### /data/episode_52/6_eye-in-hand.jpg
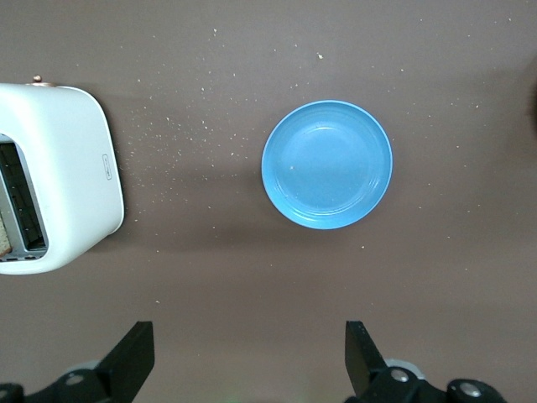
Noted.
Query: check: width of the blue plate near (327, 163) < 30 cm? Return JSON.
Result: {"answer": true}
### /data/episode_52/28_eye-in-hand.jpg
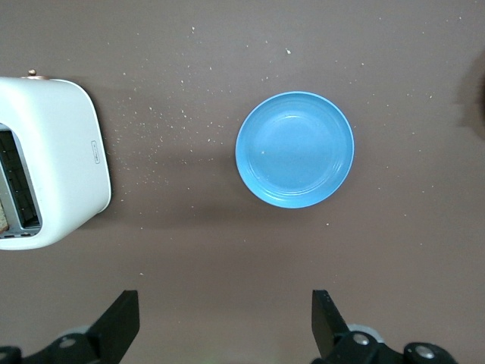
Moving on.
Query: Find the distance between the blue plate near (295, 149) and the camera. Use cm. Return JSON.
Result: {"answer_cm": 50.6}
